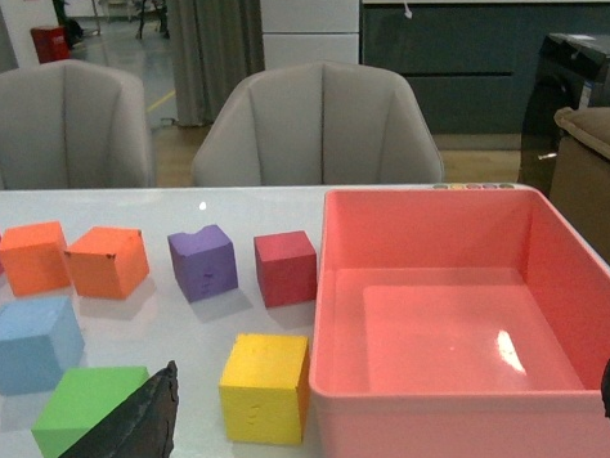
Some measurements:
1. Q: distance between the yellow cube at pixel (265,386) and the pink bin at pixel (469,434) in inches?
5.7 inches
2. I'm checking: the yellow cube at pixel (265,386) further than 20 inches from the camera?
no
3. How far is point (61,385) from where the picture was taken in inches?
14.9 inches
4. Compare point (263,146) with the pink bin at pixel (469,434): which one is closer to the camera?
the pink bin at pixel (469,434)
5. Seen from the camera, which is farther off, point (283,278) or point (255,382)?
point (283,278)
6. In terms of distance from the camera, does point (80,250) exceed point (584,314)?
yes
